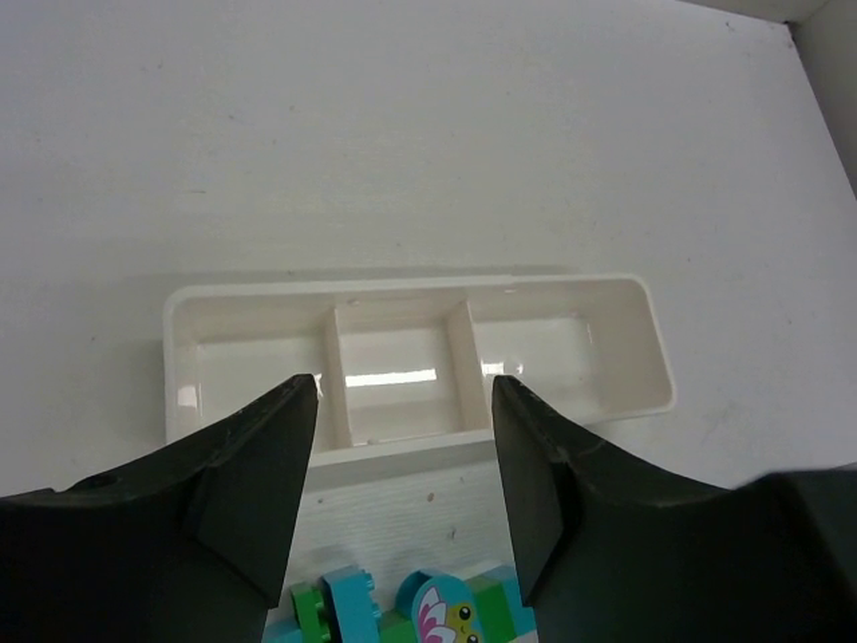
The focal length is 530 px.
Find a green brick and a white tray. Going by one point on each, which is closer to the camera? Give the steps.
Green brick: at (492, 608), depth: about 29.9 cm
White tray: at (403, 354), depth: about 35.6 cm
Depths: 29.9 < 35.6
Answer: green brick
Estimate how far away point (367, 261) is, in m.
0.37
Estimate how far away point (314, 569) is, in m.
0.30
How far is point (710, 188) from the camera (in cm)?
52.0
